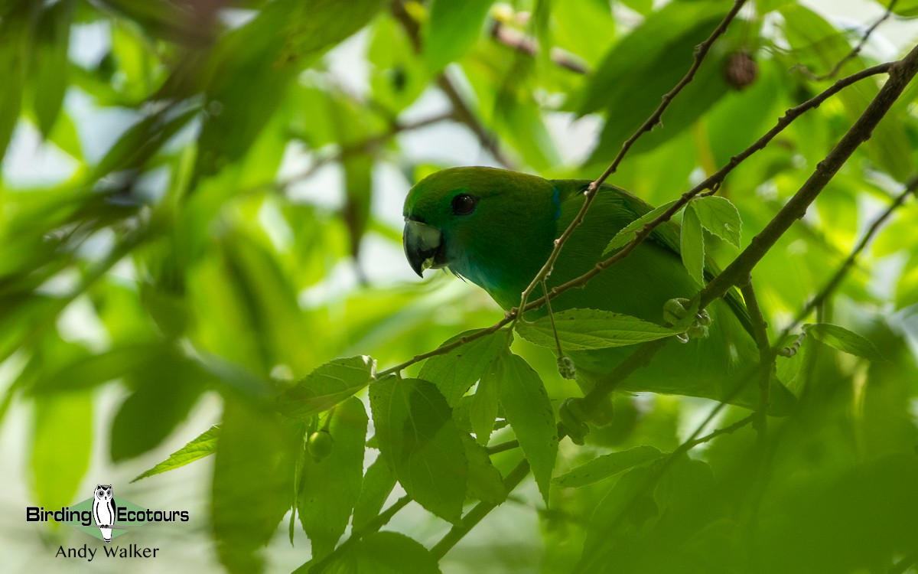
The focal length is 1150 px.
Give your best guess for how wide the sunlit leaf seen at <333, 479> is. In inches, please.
0.7in
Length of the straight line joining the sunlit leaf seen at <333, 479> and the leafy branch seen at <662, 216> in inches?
5.2in
